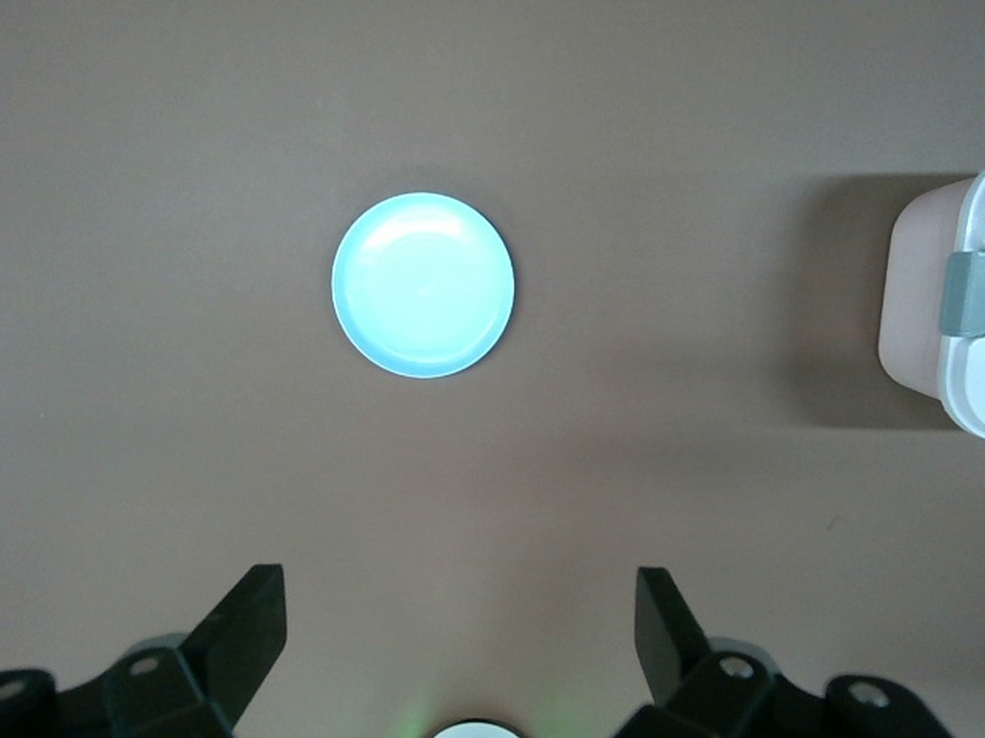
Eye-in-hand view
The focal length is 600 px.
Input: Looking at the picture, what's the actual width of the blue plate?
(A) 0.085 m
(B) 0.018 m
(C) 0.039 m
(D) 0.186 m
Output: D
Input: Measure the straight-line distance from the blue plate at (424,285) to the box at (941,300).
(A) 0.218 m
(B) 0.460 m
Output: B
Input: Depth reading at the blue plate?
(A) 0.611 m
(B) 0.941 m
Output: A
